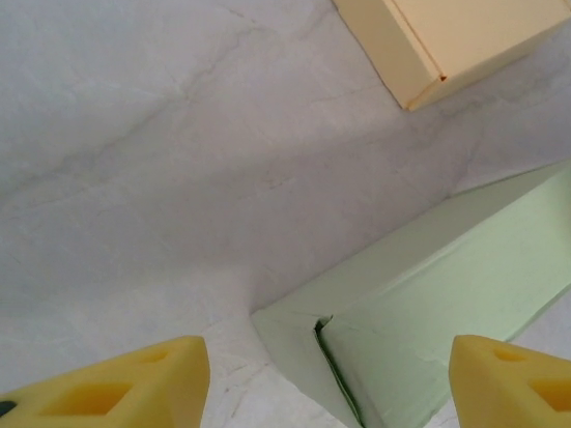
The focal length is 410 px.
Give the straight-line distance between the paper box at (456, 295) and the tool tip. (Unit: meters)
About 0.060 meters straight-line.
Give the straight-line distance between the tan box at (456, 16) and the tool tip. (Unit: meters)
About 0.239 meters straight-line.
